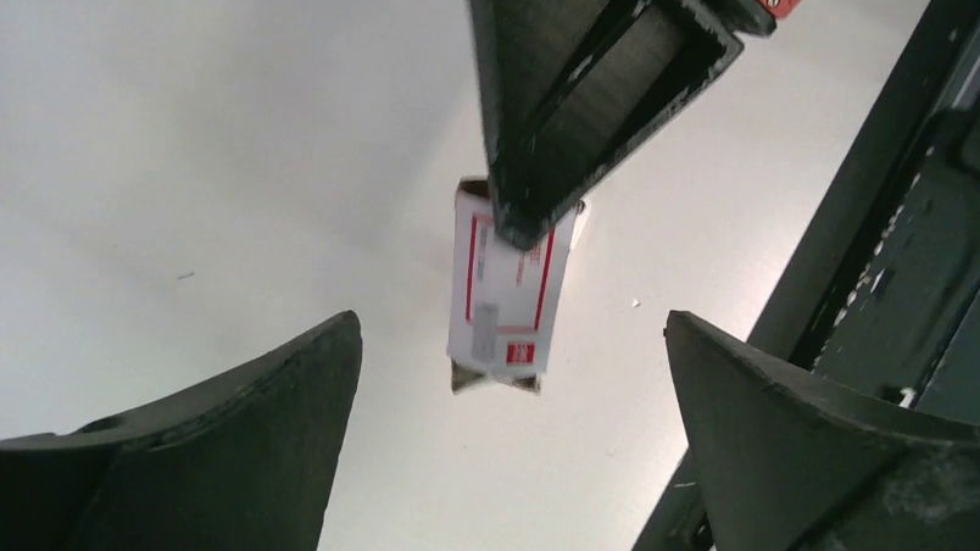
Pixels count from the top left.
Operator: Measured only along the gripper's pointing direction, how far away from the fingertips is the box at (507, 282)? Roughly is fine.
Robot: 1 in.
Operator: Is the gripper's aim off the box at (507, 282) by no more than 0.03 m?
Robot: Yes.
